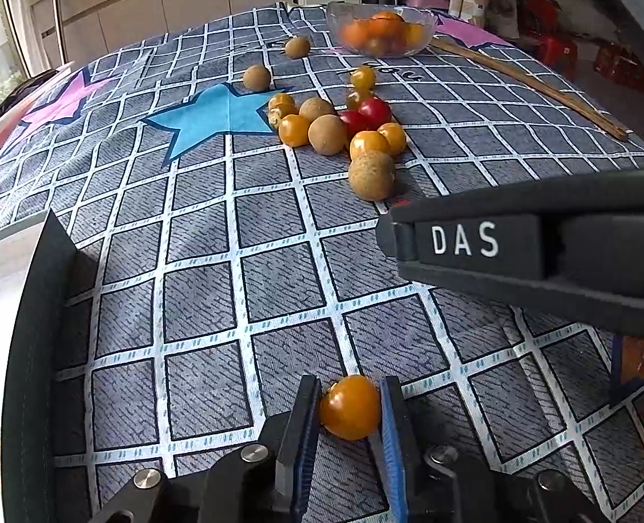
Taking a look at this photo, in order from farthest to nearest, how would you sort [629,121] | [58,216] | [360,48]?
1. [629,121]
2. [360,48]
3. [58,216]

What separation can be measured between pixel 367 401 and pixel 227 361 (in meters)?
0.061

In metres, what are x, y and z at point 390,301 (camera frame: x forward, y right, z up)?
(0.148, 0.029, -0.017)

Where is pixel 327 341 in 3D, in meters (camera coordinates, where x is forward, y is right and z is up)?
(0.139, 0.002, -0.032)

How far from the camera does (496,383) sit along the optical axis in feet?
0.396

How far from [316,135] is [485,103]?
0.175 m

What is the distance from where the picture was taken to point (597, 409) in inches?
4.19

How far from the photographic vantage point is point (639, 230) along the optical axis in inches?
1.06

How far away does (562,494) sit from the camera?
5.0 cm

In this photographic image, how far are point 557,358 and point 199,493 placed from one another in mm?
144

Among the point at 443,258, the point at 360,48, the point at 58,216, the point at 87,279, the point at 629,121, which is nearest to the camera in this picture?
the point at 443,258

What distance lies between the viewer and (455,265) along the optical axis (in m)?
0.065

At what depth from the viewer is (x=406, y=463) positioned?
71 millimetres

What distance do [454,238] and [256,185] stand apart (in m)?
0.155

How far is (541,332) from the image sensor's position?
5.27 inches

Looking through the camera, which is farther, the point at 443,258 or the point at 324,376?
the point at 324,376

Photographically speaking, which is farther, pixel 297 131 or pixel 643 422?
pixel 297 131

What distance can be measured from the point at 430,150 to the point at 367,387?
0.168m

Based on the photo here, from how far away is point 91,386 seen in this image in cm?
12.6

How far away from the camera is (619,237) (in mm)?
30

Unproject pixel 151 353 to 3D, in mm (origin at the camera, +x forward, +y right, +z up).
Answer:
(136, -74, -38)

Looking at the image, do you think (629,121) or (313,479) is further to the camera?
(629,121)

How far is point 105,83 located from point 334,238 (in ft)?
1.461
